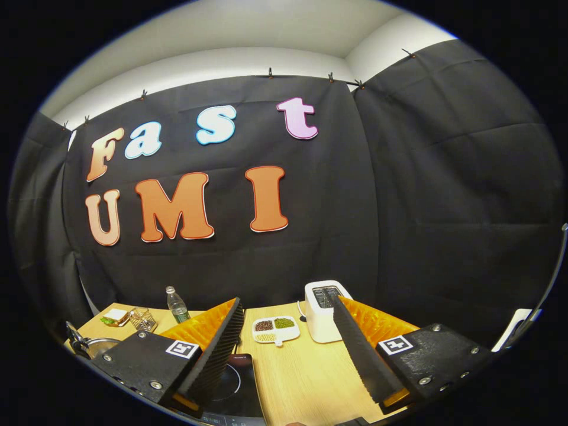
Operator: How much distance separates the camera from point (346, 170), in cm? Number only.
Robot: 85.3
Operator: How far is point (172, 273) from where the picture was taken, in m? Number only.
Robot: 0.672
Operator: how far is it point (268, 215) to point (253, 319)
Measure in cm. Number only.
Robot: 47.5
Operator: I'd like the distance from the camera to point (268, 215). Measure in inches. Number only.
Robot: 30.2
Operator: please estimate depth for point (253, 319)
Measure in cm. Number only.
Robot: 59.0
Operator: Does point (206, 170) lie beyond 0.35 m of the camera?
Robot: yes
